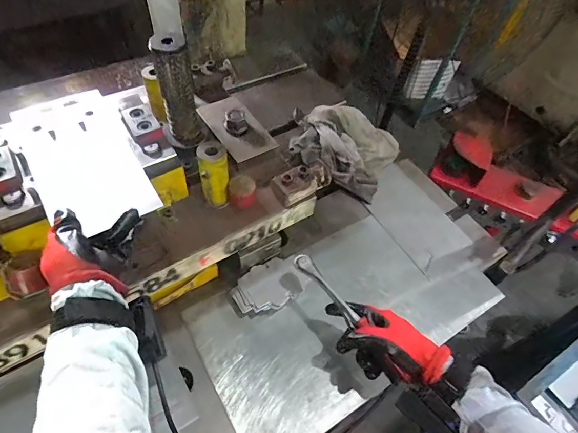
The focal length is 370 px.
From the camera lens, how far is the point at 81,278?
349 mm

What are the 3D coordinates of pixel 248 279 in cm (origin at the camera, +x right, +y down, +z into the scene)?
(-6.6, 10.4, 61.5)

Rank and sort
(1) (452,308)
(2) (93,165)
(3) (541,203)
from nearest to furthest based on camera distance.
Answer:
(2) (93,165)
(1) (452,308)
(3) (541,203)

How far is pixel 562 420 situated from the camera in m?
1.205

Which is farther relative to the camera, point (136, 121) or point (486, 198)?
point (486, 198)

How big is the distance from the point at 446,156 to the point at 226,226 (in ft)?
2.865

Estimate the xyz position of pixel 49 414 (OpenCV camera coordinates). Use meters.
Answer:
(-0.177, 0.146, 0.276)

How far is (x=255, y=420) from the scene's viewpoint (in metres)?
0.521

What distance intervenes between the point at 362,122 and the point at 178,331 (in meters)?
0.572

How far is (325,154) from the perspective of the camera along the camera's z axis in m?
0.808

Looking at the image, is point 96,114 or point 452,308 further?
point 452,308

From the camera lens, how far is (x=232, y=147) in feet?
1.997

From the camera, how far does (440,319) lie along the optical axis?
633mm

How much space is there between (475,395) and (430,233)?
36.5 centimetres

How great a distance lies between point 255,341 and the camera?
595mm

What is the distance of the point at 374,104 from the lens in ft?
6.324

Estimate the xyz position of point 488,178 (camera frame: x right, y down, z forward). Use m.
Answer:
(0.603, -0.116, 1.131)

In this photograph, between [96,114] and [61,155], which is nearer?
[61,155]

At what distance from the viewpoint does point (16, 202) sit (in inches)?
17.52

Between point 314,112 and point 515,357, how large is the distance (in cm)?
156.4

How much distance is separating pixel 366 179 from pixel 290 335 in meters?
0.347

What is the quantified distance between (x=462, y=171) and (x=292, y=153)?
2.082ft

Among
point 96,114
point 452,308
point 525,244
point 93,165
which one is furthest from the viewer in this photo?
point 525,244
